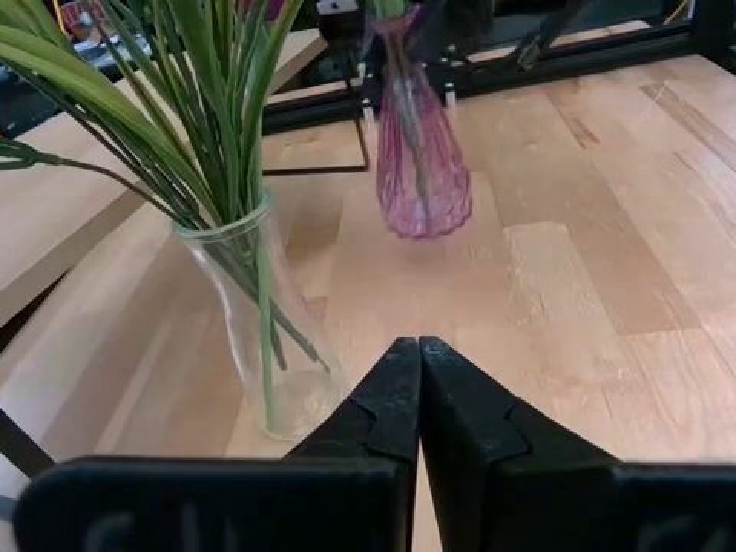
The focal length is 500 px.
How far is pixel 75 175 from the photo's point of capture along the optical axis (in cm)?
27.9

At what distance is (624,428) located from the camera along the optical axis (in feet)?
0.82

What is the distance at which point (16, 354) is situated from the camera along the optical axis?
406 mm

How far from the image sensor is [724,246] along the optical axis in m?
0.34

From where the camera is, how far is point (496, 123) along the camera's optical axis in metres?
0.56

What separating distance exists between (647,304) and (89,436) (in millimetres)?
368

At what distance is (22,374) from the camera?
0.38m

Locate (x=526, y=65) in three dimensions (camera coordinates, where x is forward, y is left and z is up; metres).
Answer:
(0.619, -0.197, 0.262)

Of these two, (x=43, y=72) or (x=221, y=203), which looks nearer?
(x=43, y=72)

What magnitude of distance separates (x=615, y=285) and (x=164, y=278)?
0.37 metres

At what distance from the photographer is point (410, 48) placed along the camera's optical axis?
0.30 m

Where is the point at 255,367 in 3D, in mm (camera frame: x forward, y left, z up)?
(262, 60, -48)

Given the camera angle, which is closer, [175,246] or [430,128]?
[430,128]

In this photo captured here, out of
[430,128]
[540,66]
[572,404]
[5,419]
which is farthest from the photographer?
[540,66]

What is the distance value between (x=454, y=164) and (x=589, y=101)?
1.024ft

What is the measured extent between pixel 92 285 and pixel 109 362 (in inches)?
5.02

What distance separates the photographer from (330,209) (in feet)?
1.61

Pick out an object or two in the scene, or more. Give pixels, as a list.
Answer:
- pink glass vase [420, 174]
- clear glass vase [267, 331]
